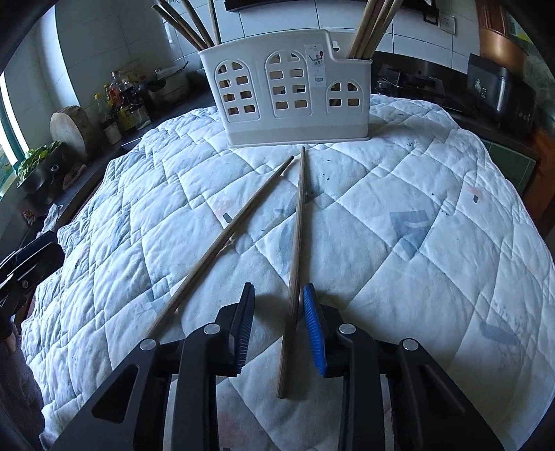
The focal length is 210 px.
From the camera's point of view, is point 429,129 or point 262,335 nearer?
point 262,335

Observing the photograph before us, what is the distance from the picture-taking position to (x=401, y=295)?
0.382 ft

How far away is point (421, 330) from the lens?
99 mm

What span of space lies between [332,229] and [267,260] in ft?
0.176

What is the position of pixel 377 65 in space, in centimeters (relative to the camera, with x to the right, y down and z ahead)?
(44.2, -74.6, 62.7)

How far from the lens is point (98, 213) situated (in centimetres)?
25.0

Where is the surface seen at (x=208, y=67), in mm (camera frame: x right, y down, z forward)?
(-79, -195, 181)

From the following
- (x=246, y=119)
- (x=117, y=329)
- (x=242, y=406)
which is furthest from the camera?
(x=246, y=119)

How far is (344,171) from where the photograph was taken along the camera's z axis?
0.201 metres

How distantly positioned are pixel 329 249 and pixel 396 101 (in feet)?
1.350

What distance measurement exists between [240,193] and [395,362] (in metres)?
0.184

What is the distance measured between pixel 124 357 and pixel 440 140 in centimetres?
44.2

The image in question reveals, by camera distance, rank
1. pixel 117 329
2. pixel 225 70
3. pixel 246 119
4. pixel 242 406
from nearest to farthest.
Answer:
pixel 242 406
pixel 117 329
pixel 225 70
pixel 246 119

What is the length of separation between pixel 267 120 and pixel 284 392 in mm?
264

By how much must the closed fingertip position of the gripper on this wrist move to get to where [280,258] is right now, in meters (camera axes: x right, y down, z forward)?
(0.002, -0.021, 0.020)

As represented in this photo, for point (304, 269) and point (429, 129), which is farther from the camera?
point (429, 129)

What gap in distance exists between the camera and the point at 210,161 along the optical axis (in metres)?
0.256

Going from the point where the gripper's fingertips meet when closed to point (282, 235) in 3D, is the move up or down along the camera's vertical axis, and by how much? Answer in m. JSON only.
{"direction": "up", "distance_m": 0.037}

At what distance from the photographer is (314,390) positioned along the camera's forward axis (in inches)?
3.60

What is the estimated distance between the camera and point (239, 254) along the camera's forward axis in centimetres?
15.6

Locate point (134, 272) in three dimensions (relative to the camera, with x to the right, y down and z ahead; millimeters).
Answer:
(-129, 33, 161)

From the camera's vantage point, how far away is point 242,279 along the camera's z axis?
0.142 m

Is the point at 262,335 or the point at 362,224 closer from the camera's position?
the point at 262,335

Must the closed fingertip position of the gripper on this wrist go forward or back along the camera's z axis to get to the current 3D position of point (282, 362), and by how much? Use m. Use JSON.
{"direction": "back", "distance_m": 0.027}

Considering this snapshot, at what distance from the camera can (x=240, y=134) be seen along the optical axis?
25.3 centimetres

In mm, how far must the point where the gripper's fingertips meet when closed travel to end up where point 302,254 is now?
34

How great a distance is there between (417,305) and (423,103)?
47.1cm
